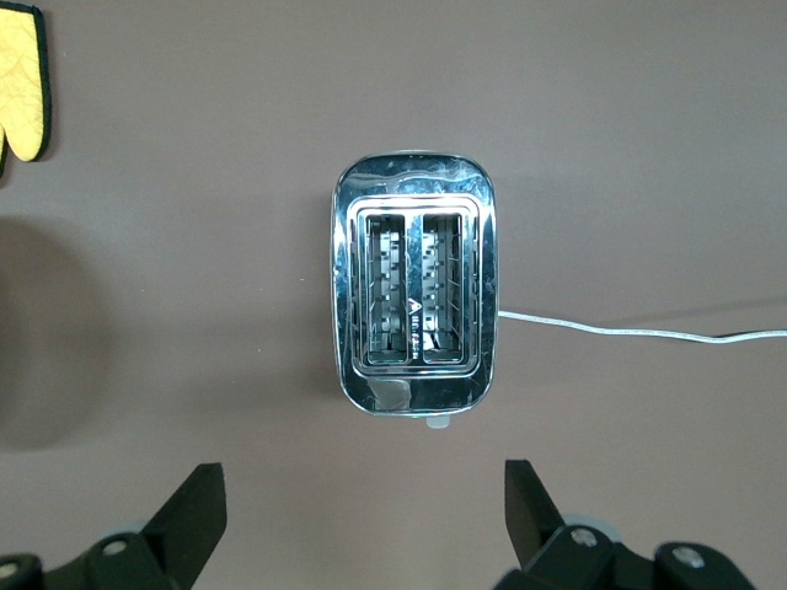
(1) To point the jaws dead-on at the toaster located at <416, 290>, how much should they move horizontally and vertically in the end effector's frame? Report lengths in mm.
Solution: right by 32 mm / up by 33 mm
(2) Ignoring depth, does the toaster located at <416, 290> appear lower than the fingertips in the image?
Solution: no
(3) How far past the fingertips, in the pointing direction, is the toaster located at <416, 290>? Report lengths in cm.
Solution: approximately 28.2 cm
